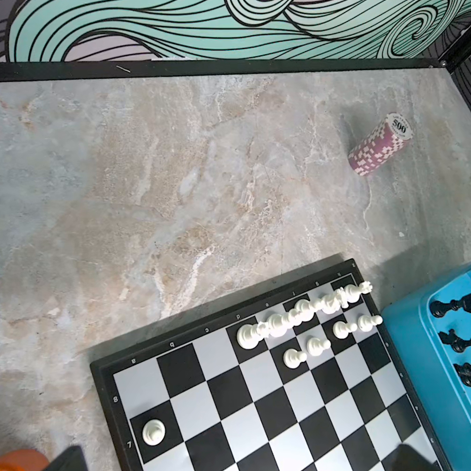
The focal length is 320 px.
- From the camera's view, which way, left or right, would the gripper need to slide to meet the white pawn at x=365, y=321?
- Right.
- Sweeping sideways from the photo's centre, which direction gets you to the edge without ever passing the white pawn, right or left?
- Left.
